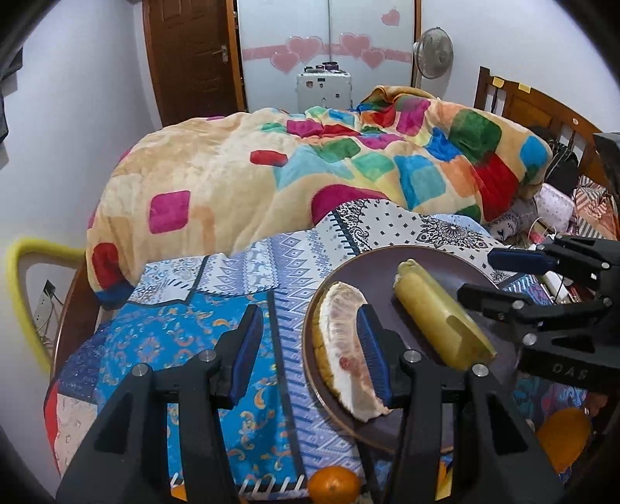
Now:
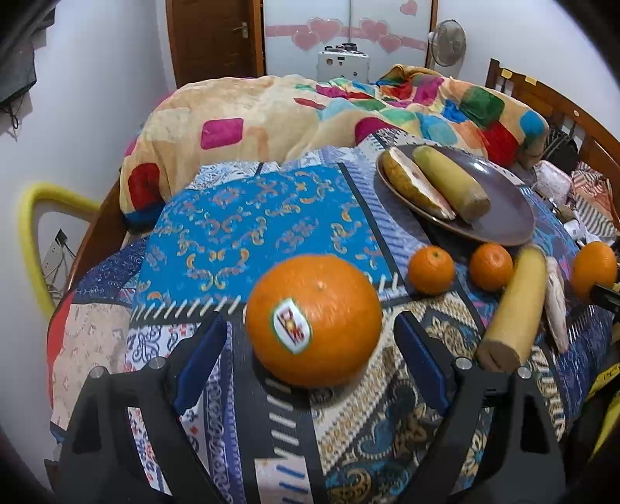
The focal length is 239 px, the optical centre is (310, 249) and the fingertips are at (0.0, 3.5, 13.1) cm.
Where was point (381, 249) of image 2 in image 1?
[291, 447]
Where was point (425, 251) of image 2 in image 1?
[326, 475]
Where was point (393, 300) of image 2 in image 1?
[291, 499]
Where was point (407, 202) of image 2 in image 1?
[331, 398]
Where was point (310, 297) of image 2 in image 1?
out of view
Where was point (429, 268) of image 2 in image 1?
[327, 496]
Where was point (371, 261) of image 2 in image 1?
[276, 462]
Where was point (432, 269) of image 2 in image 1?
[330, 497]
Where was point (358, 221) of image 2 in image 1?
[271, 410]
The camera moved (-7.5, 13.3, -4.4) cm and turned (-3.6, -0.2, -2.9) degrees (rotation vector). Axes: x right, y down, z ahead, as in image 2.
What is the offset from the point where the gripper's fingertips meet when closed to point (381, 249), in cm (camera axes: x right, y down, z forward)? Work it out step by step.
Same point in image 1: (291, 447)
Lens distortion: too large to triangulate
Depth ~ 17.8 cm
Right of the camera ~ 5.4 cm
Down from the camera ~ -0.1 cm
From the fingertips = (right, down, depth) - fingertips = (5.4, -0.1, 17.8) - (0.0, 3.5, 13.1) = (5.4, -3.6, 4.7) cm
Would closing now pinch that exact spot? no
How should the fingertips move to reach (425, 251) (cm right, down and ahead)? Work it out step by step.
Same point in image 1: (326, 475)
Lens distortion: too large to triangulate
Depth ~ 14.5 cm
Right of the camera ~ 7.6 cm
Down from the camera ~ 0.1 cm
From the fingertips = (right, down, depth) - fingertips = (7.6, 0.1, 14.5) - (0.0, 3.5, 13.1) = (7.6, -3.4, 1.4) cm
Would closing now pinch that exact spot? no
